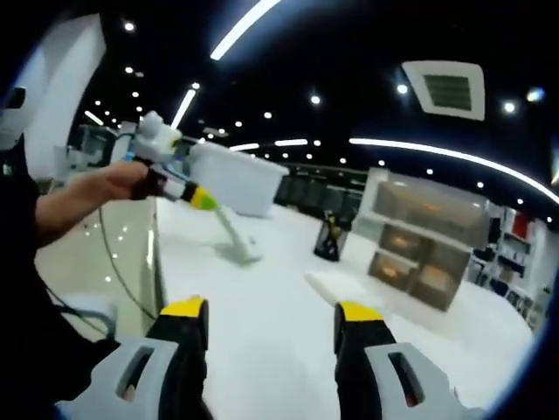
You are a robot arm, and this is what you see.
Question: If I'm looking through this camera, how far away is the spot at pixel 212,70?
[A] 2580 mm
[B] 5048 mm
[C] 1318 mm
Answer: [A] 2580 mm

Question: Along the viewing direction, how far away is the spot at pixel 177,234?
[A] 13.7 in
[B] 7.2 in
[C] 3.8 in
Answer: [A] 13.7 in

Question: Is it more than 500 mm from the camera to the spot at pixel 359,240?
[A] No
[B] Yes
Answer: [B] Yes

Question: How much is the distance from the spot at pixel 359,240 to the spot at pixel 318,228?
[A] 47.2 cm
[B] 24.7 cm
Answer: [B] 24.7 cm

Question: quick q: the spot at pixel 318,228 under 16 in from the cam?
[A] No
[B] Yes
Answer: [A] No

